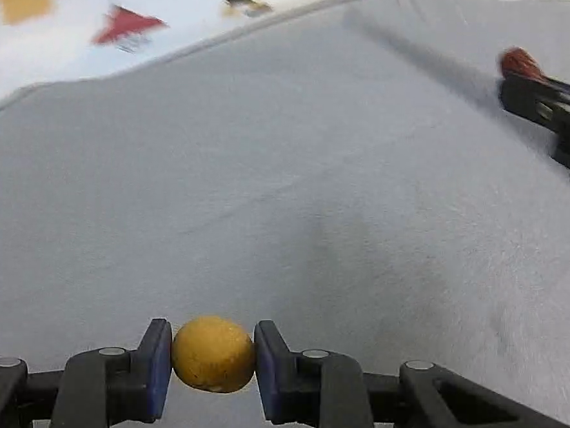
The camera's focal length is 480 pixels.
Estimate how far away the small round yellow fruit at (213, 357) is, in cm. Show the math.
Physical size ≈ 2.1 cm
Endpoints: (213, 315), (213, 391)
Size in pixels = 391 - 315 = 76 px
Distance from the camera = focal length × physical size / size in pixels = 480 × 2.1 / 76 = 13.3 cm
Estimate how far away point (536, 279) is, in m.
0.312
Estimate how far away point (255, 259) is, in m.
0.330
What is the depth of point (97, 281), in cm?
31.7
